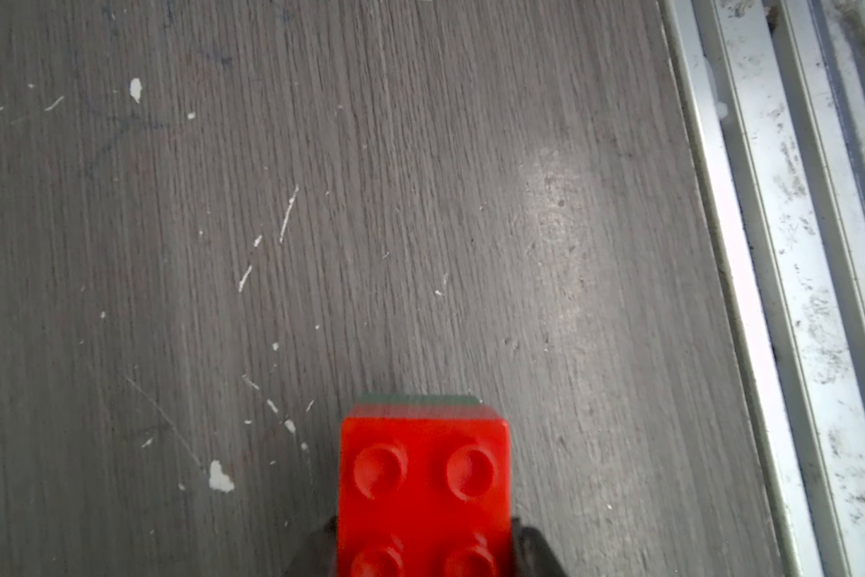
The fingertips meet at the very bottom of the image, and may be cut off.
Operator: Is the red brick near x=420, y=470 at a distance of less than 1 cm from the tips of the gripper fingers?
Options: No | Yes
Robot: No
